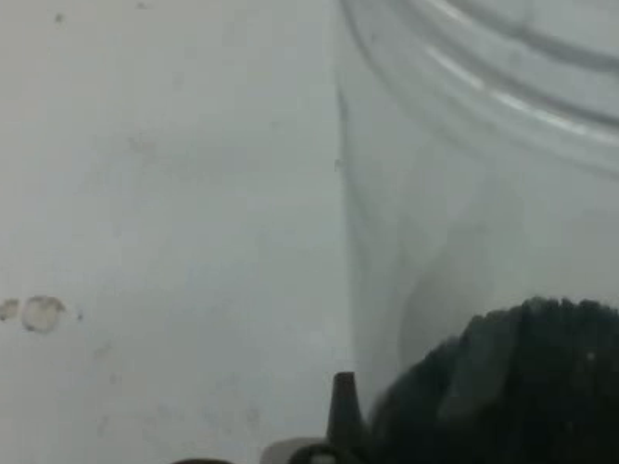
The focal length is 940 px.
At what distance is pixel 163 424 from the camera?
10.17 inches

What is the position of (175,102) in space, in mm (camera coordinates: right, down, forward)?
(-46, -45, 328)

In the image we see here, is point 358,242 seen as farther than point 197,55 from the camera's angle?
No

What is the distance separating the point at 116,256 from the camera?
0.960 feet

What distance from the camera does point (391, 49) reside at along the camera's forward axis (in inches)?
12.87

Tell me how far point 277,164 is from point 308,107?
2.6 cm

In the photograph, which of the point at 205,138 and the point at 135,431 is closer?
the point at 135,431

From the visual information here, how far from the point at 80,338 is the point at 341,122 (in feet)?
0.356

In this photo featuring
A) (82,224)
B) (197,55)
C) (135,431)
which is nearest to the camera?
(135,431)

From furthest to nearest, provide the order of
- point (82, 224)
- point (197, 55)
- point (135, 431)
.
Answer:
point (197, 55), point (82, 224), point (135, 431)

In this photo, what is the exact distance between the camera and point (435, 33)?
0.329m

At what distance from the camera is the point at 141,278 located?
0.287 m

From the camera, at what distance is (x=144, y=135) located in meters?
0.321

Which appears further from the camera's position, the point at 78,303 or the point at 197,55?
the point at 197,55

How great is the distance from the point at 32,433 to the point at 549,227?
0.160m

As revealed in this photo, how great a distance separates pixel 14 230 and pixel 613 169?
0.616 ft

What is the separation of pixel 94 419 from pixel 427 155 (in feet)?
0.424

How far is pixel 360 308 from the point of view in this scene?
276mm

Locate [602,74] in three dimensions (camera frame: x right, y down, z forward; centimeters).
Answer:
(9.8, -5.3, 31.6)

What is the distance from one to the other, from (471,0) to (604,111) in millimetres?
65

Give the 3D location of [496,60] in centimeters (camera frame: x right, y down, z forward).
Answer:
(6.4, -5.9, 32.1)

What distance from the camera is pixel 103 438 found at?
0.258 meters

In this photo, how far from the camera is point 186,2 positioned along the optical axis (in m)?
0.357
